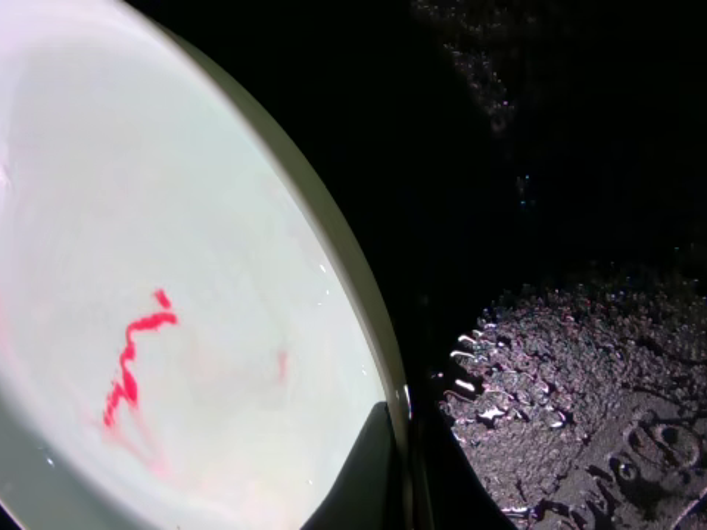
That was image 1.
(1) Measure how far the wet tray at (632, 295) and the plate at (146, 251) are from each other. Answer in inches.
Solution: 4.4 inches.
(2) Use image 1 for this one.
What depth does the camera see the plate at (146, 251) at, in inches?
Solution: 4.8 inches.
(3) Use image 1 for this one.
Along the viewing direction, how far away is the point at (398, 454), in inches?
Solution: 3.0 inches.
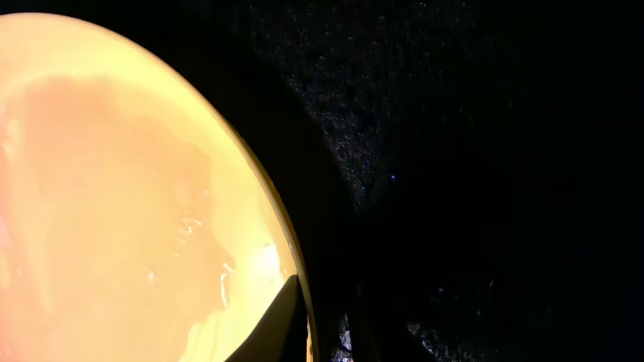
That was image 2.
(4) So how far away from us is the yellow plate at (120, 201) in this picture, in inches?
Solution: 4.8 inches.
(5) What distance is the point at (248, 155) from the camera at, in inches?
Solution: 4.0 inches.
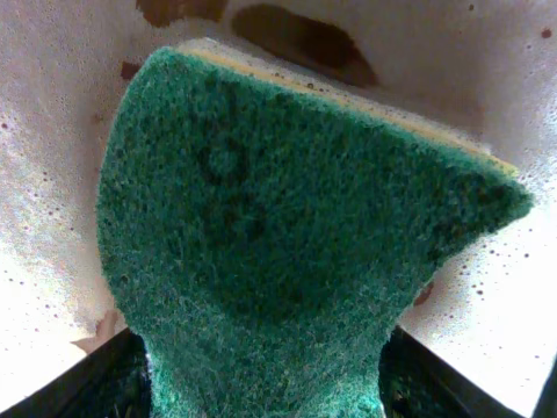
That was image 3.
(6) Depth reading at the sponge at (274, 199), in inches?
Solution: 2.6 inches.
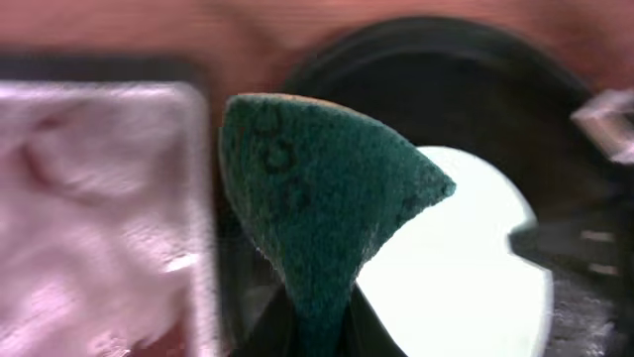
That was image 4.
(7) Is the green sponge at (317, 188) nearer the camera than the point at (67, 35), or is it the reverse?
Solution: The green sponge at (317, 188).
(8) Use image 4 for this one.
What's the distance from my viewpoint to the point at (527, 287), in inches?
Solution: 9.8 inches.
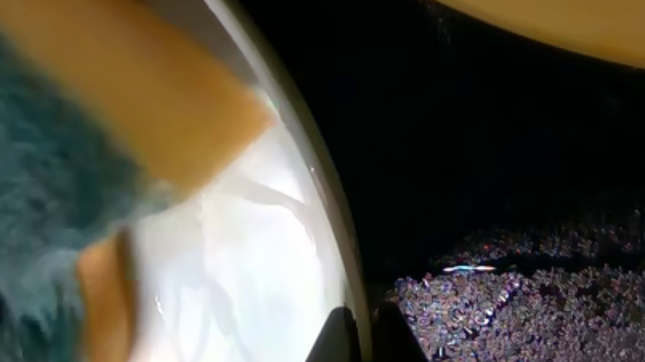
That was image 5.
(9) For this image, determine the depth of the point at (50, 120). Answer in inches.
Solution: 4.2 inches.
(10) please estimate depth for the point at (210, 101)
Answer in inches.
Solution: 3.9 inches.
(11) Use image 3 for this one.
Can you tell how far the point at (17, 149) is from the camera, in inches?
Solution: 3.3 inches.
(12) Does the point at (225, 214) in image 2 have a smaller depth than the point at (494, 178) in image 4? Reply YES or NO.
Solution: YES.
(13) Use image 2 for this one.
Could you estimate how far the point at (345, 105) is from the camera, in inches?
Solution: 3.6 inches.
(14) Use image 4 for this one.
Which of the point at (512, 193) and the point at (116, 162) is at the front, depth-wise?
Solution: The point at (116, 162).
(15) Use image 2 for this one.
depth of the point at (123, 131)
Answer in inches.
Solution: 4.6 inches.
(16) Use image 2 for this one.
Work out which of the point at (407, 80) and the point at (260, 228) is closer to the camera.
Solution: The point at (407, 80).
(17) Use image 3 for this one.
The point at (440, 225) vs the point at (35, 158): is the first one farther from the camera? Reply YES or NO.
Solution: NO.
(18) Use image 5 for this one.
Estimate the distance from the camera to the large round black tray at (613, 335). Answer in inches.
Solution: 3.8 inches.
